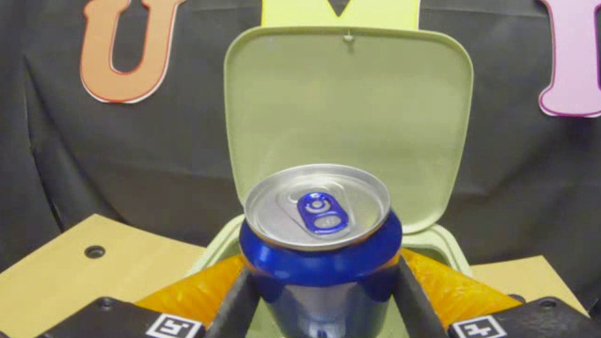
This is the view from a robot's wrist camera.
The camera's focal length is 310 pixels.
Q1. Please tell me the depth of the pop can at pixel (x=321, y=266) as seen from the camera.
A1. 0.102m or so.

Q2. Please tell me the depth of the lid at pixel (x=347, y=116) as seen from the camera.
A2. 0.214m or so.

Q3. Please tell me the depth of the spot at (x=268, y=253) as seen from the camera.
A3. 0.110m or so.

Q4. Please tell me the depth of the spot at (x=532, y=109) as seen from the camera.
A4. 0.407m or so.

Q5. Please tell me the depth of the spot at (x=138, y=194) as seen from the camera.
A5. 0.660m or so.

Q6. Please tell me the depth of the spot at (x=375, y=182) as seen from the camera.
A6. 0.122m or so.

